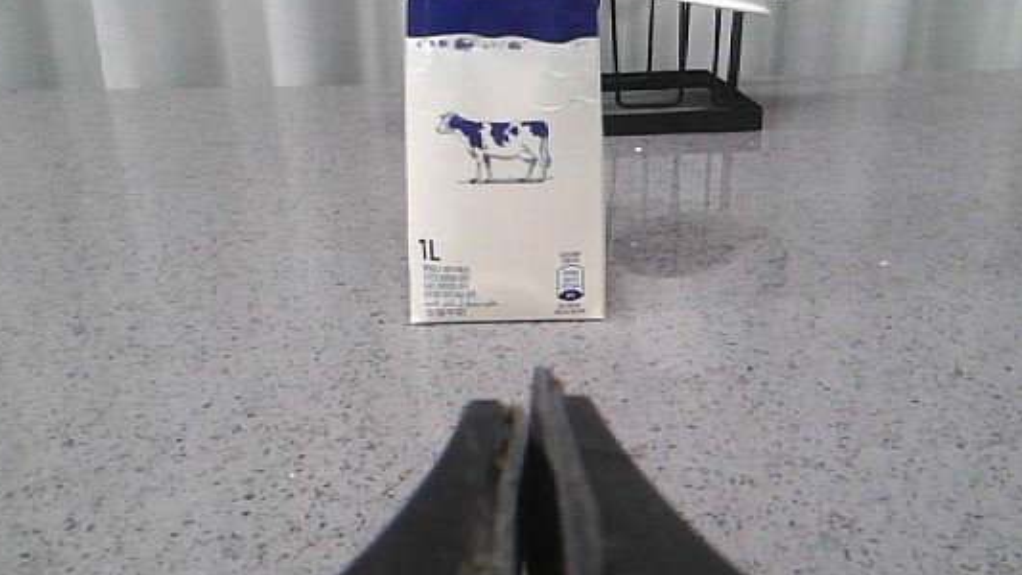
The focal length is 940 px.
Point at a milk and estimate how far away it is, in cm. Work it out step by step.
Position in the image: (503, 73)
Edge pixels: (405, 75), (598, 71)
Apparent span = sqrt((598 - 405)^2 + (75 - 71)^2) = 193 px
Physical span ≈ 6.5 cm
Depth = focal length * physical span / apparent span = 940 * 6.5 / 193 = 31.7 cm
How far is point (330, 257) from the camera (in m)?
0.424
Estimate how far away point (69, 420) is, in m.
0.302
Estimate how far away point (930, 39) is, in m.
0.803
